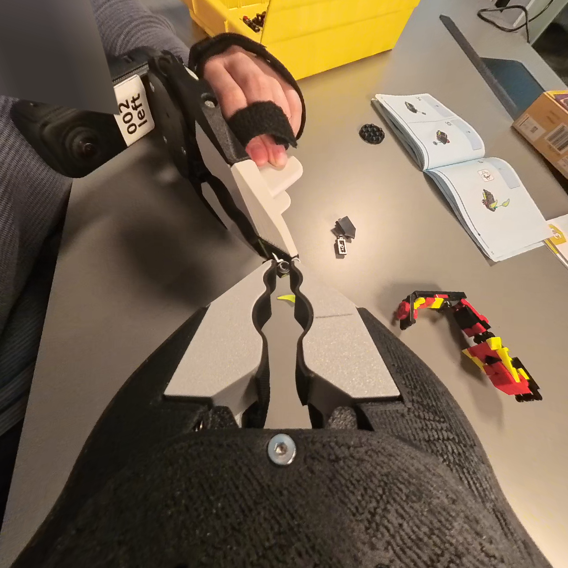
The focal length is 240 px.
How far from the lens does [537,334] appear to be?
0.227m

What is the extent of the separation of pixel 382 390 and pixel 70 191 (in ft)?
0.977

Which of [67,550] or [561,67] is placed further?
[561,67]

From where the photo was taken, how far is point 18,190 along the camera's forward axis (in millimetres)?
169

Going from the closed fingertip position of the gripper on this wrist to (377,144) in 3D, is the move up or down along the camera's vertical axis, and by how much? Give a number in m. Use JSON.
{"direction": "up", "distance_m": 0.162}

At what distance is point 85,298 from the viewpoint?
0.184m

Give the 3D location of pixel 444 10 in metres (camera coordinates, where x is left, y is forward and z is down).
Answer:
(-0.325, 0.481, -0.553)

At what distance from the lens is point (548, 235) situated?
27.3 cm

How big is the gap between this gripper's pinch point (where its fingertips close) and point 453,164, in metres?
0.298

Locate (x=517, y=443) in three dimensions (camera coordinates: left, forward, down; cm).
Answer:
(-18.3, 18.7, 12.5)

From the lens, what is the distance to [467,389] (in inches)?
7.80

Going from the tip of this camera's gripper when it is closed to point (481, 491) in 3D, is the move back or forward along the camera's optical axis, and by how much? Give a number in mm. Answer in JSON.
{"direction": "back", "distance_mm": 106}

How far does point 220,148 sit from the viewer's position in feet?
0.453

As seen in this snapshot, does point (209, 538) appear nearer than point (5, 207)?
Yes

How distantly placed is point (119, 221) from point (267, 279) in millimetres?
176

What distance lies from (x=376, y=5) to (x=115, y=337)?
47.8cm

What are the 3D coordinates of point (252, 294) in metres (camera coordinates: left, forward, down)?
(0.014, 0.104, 0.005)

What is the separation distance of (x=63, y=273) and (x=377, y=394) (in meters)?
0.239

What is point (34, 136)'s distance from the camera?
138mm

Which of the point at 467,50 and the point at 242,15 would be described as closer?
the point at 242,15

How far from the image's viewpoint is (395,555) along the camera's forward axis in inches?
1.48

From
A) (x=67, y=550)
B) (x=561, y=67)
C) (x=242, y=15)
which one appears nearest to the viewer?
(x=67, y=550)

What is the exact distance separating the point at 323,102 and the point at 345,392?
0.371 m

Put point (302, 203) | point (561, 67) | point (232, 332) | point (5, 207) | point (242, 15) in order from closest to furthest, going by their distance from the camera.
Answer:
point (232, 332), point (5, 207), point (302, 203), point (242, 15), point (561, 67)

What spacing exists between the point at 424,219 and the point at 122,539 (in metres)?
0.309

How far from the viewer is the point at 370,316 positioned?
91 millimetres

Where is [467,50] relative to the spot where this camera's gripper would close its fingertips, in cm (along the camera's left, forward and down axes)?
(-32.9, 27.4, -40.5)
